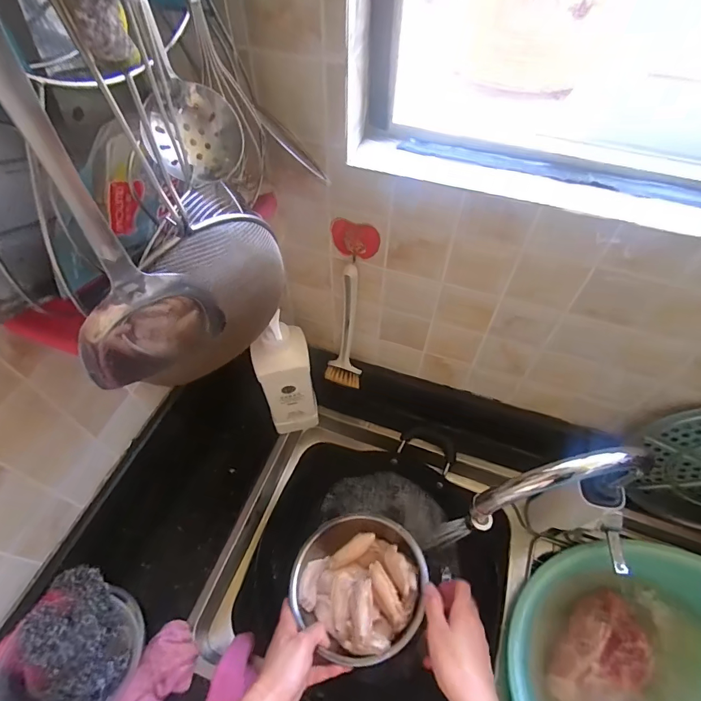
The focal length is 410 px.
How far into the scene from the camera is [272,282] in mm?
377

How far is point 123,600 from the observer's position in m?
0.521

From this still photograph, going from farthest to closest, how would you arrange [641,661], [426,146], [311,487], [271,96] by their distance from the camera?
1. [311,487]
2. [641,661]
3. [426,146]
4. [271,96]

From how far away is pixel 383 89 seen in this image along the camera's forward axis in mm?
431

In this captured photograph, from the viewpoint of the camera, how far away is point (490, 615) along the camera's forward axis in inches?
24.04

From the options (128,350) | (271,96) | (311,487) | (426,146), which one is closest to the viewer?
(128,350)

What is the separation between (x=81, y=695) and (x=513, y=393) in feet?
2.161

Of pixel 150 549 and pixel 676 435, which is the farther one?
pixel 150 549

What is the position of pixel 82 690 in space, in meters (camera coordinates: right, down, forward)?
(-0.291, 0.370, 0.450)

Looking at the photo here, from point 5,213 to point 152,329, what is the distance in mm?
136

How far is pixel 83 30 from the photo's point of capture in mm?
187

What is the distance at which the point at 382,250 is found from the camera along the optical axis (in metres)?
0.514

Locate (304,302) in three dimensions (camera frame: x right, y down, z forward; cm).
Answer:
(-7.2, -7.4, 64.3)

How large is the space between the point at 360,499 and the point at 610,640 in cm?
41.2

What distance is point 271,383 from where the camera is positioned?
611 mm

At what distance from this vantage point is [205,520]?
0.706m

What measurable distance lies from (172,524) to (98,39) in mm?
674

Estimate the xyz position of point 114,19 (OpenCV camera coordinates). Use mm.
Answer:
(-112, -157, 196)

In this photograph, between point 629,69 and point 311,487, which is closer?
point 629,69

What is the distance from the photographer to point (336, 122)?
41.0 cm

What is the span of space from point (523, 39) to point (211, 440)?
2.612 feet

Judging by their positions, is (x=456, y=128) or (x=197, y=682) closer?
(x=197, y=682)

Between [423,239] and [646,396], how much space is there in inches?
14.29
